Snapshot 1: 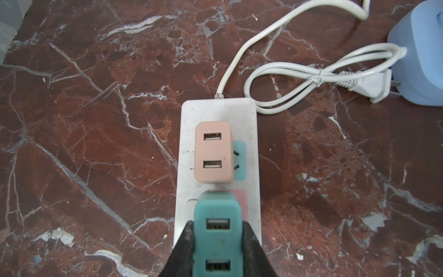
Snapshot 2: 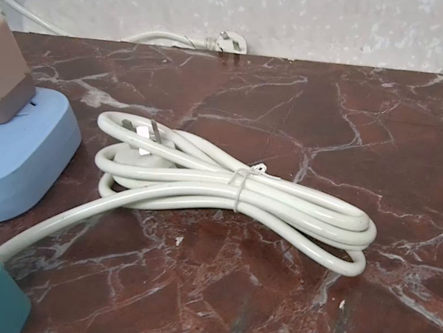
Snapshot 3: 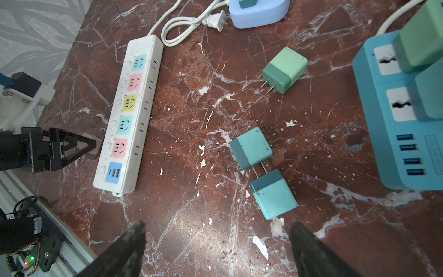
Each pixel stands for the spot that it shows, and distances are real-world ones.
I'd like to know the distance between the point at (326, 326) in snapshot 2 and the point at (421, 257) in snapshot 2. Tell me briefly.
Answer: About 7.9cm.
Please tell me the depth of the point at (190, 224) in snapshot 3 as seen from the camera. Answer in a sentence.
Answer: It's 24.2cm away.
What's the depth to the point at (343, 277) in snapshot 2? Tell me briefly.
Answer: 20.4cm.
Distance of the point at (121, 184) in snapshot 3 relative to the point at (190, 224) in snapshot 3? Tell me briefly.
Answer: Looks like 13.7cm.
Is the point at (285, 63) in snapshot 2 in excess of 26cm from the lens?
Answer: yes
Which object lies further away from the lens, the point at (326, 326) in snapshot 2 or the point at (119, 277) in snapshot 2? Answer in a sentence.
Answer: The point at (119, 277) in snapshot 2 is further away.
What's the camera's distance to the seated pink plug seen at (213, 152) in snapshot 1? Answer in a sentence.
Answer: The camera is 10.6cm from the seated pink plug seen at (213, 152) in snapshot 1.
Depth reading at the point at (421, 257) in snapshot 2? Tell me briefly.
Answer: About 20.9cm from the camera.
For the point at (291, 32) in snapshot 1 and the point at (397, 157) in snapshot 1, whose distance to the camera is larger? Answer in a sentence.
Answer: The farther one is the point at (291, 32) in snapshot 1.
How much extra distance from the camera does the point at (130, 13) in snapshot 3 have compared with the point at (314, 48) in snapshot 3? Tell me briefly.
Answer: Estimated 20.2cm.
